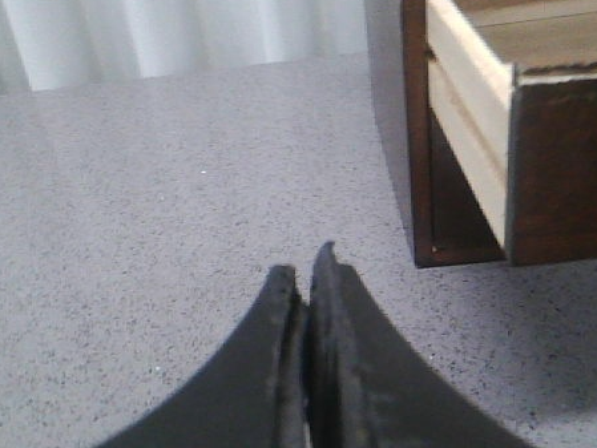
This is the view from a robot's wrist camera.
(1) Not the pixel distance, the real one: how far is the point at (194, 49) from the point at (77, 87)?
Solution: 157 mm
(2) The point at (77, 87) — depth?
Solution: 814 mm
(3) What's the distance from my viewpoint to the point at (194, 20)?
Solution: 765 mm
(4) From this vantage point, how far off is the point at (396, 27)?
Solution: 350 mm
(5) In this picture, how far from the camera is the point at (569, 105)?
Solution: 202 mm
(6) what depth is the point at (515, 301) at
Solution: 383 mm
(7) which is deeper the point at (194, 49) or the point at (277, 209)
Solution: the point at (194, 49)
